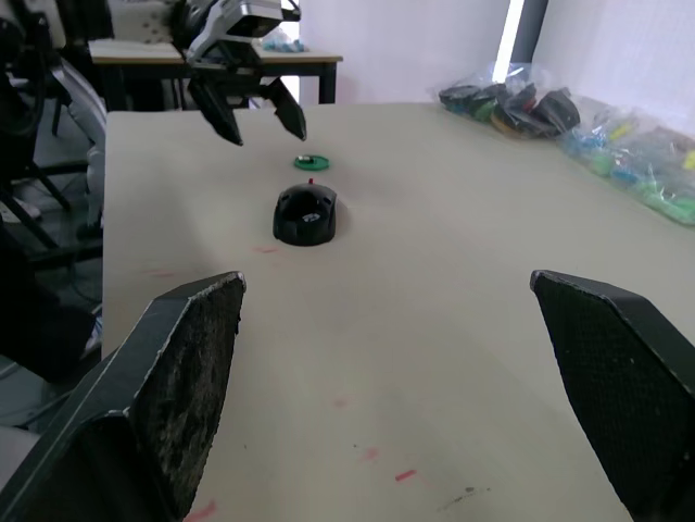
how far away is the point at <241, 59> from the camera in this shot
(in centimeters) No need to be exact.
40 centimeters.
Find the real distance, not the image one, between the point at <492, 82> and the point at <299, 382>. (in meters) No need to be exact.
0.84 meters.
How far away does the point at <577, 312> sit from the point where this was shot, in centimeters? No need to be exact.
8 centimeters.
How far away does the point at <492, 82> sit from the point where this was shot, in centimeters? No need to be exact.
88 centimeters.
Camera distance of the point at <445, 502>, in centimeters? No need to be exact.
20 centimeters.
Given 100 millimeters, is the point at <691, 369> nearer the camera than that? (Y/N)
Y.
